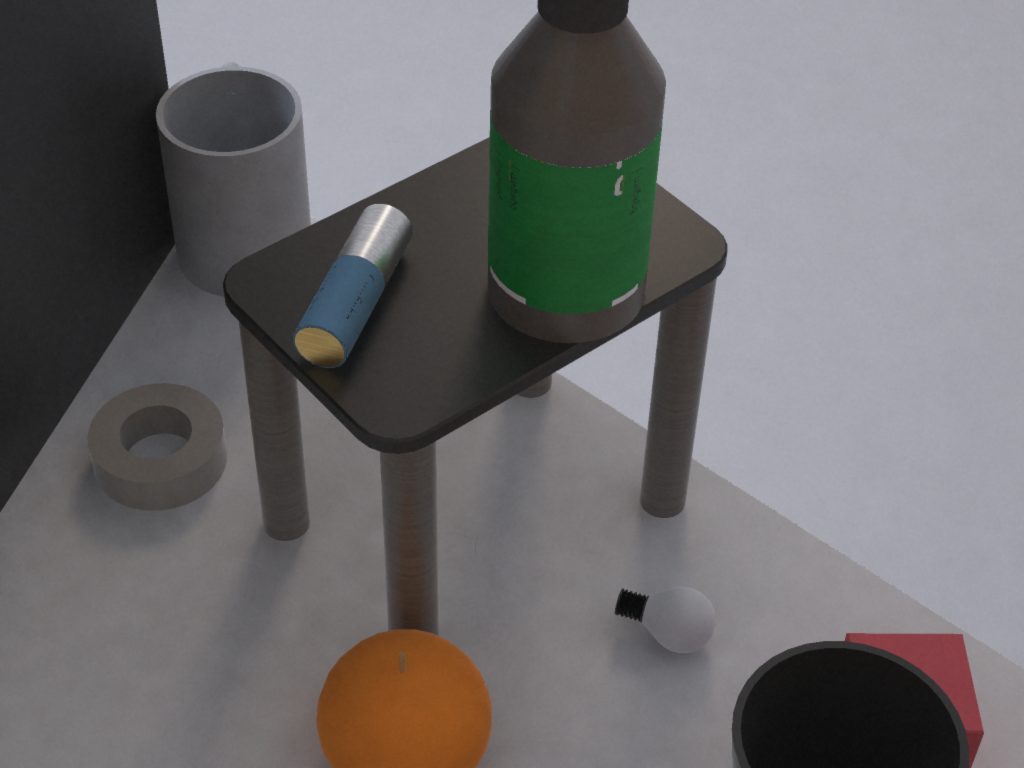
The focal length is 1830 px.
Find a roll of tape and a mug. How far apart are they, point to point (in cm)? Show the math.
Roll of tape: pixel (163, 473), depth ≈ 79.8 cm
Mug: pixel (235, 185), depth ≈ 85.1 cm
Difference across the image ≈ 13.3 cm
Depth difference = 85.1 - 79.8 = 5.3 cm
Distance = √(difference across the image² + depth difference²) = √(13.3² + 5.3²) = 14.3 cm
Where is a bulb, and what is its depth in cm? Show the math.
Location: (671, 616)
Edges: (665, 591), (665, 647)
Size in the image = 647 - 591 = 56 px
True size ≈ 2.3 cm
Depth = focal length × true size / size in the image = 1830 × 2.3 / 56 = 75.2 cm
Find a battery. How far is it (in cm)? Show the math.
Location: (352, 286)
Edges: (328, 272), (378, 298)
Size in the image = √((378 - 328)² + (298 - 272)²) = 56 px
True size ≈ 2.0 cm
Depth = focal length × true size / size in the image = 1830 × 2.0 / 56 = 65.4 cm
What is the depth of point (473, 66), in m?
2.215
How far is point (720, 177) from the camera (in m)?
2.080
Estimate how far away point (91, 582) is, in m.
0.780
